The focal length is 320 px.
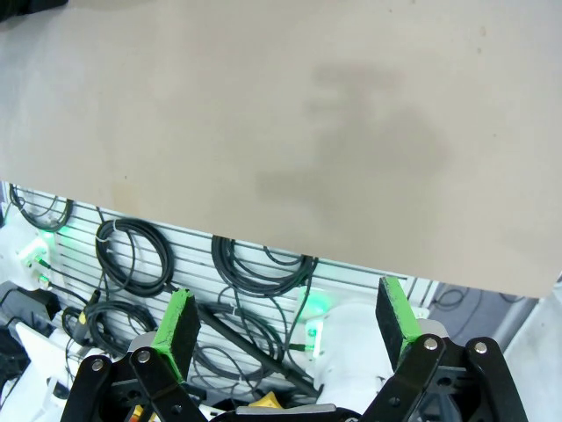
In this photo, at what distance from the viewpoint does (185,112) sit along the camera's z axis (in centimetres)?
32.4

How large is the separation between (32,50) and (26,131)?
129 millimetres

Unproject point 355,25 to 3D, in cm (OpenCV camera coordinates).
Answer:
(7.0, -18.7, 25.9)

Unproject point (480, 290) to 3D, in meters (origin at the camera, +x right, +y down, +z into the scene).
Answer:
(0.965, 0.336, 1.313)

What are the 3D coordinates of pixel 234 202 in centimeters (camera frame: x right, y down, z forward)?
(-5.4, -2.1, 35.7)

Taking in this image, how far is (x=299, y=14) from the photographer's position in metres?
0.264

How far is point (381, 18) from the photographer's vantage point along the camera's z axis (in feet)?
0.823

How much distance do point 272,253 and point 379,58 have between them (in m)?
0.357

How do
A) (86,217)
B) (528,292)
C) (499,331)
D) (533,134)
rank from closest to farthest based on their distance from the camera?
(533,134) < (528,292) < (86,217) < (499,331)

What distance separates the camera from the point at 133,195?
379 millimetres

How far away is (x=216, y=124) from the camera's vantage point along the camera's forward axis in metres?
0.324

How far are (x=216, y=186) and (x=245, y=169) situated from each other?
4.1 cm

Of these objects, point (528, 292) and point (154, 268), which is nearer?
point (528, 292)

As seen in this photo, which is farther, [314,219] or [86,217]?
[86,217]

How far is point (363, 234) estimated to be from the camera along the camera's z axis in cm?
34.4

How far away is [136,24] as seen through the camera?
289 millimetres

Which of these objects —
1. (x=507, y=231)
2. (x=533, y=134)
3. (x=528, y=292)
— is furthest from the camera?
(x=528, y=292)

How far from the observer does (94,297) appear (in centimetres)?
63.7

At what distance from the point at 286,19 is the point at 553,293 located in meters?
1.633

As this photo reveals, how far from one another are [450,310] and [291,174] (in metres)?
1.425

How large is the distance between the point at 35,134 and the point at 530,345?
195.1 cm

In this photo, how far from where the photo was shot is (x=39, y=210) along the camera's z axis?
23.88 inches

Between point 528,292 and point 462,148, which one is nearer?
point 462,148
